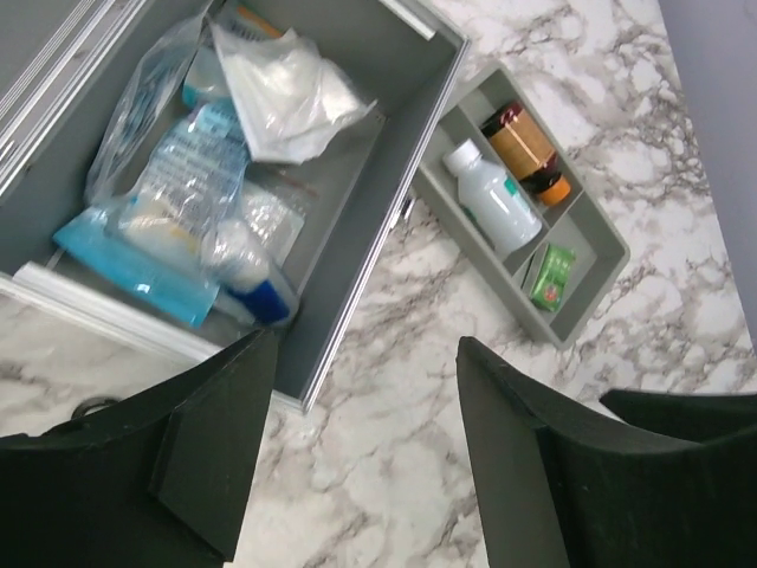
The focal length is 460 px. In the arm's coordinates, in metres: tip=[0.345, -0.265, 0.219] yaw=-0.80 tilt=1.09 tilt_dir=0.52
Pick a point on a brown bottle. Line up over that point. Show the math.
Brown bottle: pixel (521, 133)
Spot straight below the gripper: (249, 357)
Error right in the image ≈ 0.215 m
Error up in the image ≈ 0.194 m
Image right, in the arm's axes = (cos(yaw), sin(yaw)) = (cos(-0.80), sin(-0.80)) = (0.697, -0.717)
Image up, in the arm's axes = (-sin(yaw), cos(yaw)) = (0.717, 0.697)
Move = error right * image right + error up * image up = 0.215 * (0.697, -0.717) + 0.194 * (0.717, 0.697) = (0.289, -0.019) m
New position = tip + move = (0.345, -0.265) + (0.289, -0.019) = (0.634, -0.284) m
Distance to move = sqrt(0.289^2 + (-0.019)^2) = 0.290 m
Already lined up (within 0.02 m)? 0.290 >= 0.02, so no
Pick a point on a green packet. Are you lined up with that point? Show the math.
Green packet: pixel (551, 275)
Spot straight below the gripper: (249, 357)
Error right in the image ≈ 0.266 m
Error up in the image ≈ 0.076 m
Image right, in the arm's axes = (cos(yaw), sin(yaw)) = (cos(-0.80), sin(-0.80)) = (0.697, -0.717)
Image up, in the arm's axes = (-sin(yaw), cos(yaw)) = (0.717, 0.697)
Move = error right * image right + error up * image up = 0.266 * (0.697, -0.717) + 0.076 * (0.717, 0.697) = (0.240, -0.138) m
New position = tip + move = (0.345, -0.265) + (0.240, -0.138) = (0.585, -0.403) m
Distance to move = sqrt(0.240^2 + (-0.138)^2) = 0.277 m
Lined up (within 0.02 m)? 0.277 >= 0.02, so no
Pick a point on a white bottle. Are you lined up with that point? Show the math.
White bottle: pixel (495, 204)
Spot straight below the gripper: (249, 357)
Error right in the image ≈ 0.187 m
Error up in the image ≈ 0.126 m
Image right, in the arm's axes = (cos(yaw), sin(yaw)) = (cos(-0.80), sin(-0.80)) = (0.697, -0.717)
Image up, in the arm's axes = (-sin(yaw), cos(yaw)) = (0.717, 0.697)
Move = error right * image right + error up * image up = 0.187 * (0.697, -0.717) + 0.126 * (0.717, 0.697) = (0.221, -0.046) m
New position = tip + move = (0.345, -0.265) + (0.221, -0.046) = (0.566, -0.311) m
Distance to move = sqrt(0.221^2 + (-0.046)^2) = 0.226 m
Lined up (within 0.02 m)? 0.226 >= 0.02, so no
